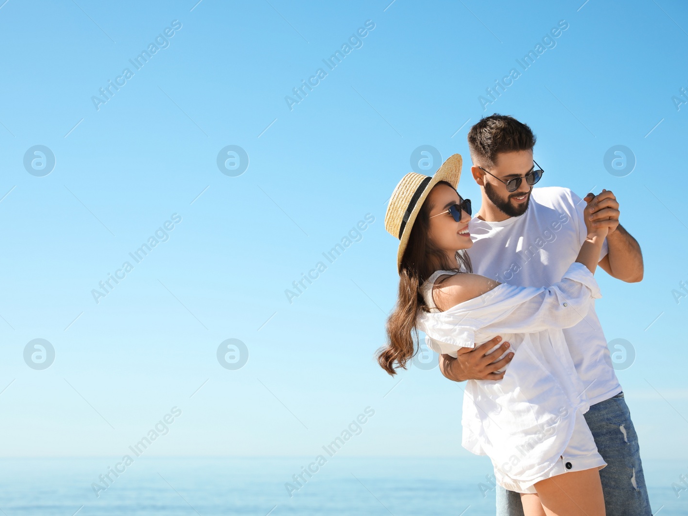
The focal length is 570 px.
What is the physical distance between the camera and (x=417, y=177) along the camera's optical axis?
3.04 metres

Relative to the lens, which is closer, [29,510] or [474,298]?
[474,298]

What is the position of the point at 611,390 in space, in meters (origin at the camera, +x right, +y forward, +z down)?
(1.34, 2.88, 0.66)

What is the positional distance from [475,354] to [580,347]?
624mm

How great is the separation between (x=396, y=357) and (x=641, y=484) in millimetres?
1394

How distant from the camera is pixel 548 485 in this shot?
2415 mm

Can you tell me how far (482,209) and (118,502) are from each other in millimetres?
23447

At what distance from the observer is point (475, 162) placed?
3.54 meters

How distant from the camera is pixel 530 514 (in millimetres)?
2563

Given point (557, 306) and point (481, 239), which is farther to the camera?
point (481, 239)

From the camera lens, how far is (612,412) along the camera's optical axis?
288cm

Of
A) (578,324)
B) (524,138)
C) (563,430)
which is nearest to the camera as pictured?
(563,430)

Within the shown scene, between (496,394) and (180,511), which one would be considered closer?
(496,394)

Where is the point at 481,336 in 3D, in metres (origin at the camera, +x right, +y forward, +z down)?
(0.62, 2.56, 0.35)

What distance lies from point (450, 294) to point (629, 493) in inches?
55.8

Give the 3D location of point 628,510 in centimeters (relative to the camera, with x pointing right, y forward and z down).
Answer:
(144, 290, 127)

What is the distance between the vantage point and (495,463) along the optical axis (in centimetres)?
264

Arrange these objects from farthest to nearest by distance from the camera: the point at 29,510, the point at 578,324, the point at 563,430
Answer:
1. the point at 29,510
2. the point at 578,324
3. the point at 563,430

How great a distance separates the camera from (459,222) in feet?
9.57

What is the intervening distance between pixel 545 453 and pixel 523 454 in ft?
0.34

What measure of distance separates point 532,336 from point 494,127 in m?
1.39

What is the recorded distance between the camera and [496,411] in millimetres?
2600

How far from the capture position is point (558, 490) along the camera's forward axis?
240 cm
